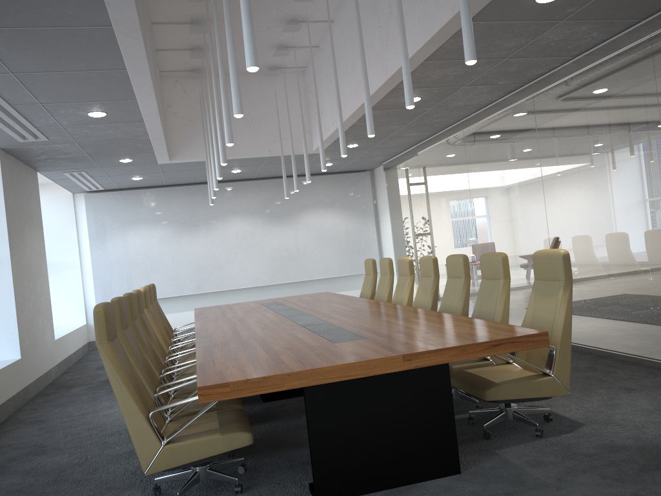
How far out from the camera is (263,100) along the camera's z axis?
10547 mm

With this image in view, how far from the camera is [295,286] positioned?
544 inches

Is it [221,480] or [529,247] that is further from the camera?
[529,247]

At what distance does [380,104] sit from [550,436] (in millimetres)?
4928

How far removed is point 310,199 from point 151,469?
410 inches

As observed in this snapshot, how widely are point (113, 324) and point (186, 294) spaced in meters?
9.20

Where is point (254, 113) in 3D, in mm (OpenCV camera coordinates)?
(-1403, -2468, 10498)

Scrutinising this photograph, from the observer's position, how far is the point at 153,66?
6.90 meters

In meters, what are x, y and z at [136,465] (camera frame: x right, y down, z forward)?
(-1.61, 1.80, 4.75)

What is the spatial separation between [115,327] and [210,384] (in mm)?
1162

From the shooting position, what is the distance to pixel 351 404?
145 inches

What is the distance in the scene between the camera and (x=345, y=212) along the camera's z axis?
13953 mm

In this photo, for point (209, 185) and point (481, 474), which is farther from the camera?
point (209, 185)

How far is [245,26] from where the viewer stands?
314 centimetres

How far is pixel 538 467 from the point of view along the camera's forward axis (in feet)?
12.6

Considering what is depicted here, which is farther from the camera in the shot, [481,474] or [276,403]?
[276,403]

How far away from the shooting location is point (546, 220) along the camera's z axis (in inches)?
297

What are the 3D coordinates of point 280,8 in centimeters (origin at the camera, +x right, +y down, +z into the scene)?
(-69, -329, 787)

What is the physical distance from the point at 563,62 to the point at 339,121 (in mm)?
2794

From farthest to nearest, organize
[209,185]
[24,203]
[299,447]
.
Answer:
[209,185], [24,203], [299,447]

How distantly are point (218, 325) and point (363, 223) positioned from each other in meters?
7.95

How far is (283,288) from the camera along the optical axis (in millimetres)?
13740

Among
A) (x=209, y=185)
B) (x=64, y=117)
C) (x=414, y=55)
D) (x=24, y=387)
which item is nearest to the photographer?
(x=414, y=55)
